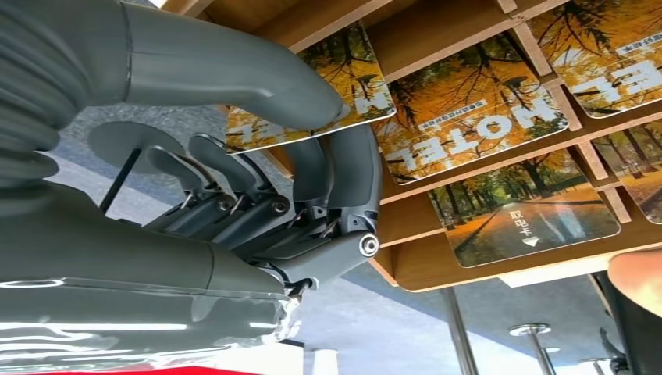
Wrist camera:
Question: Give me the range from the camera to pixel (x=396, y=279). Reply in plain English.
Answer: The distance from the camera to pixel (x=396, y=279) is 15.9 cm.

